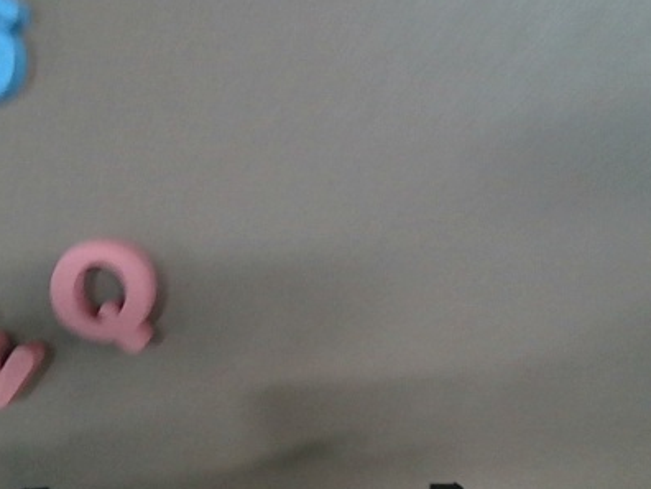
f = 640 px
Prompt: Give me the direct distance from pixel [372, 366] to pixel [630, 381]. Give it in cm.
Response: 8.4 cm

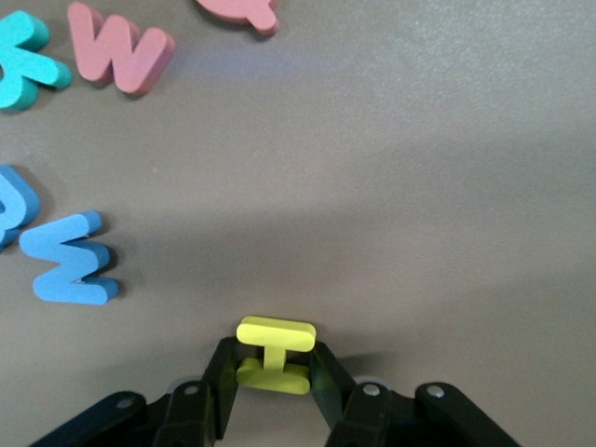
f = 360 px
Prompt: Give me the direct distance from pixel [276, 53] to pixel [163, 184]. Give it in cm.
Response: 6.6 cm

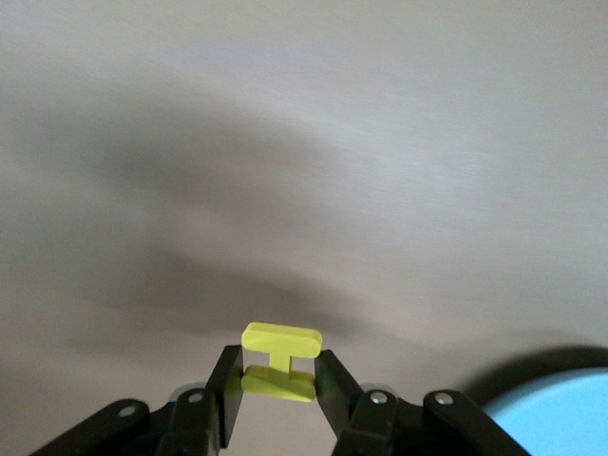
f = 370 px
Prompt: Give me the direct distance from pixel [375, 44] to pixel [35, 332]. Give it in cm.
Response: 22.8 cm

